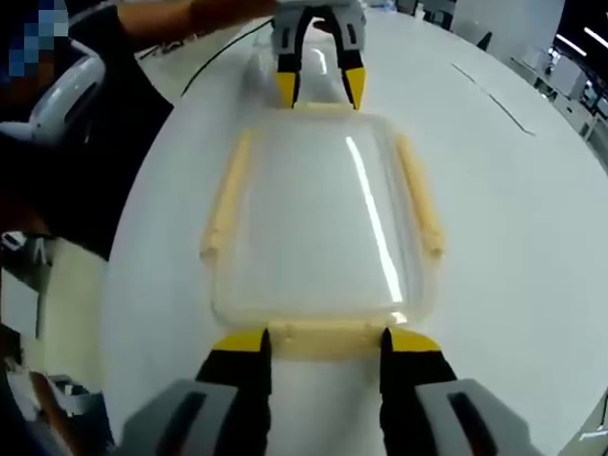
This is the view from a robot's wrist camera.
Need depth of the point at (x=163, y=307) from the camera. -> about 13.4 cm
Need depth of the point at (x=430, y=99) from the camera. -> about 26.0 cm
Need depth of the point at (x=235, y=237) from the camera. -> about 15.7 cm
Need depth of the point at (x=333, y=325) from the camera. -> about 11.9 cm
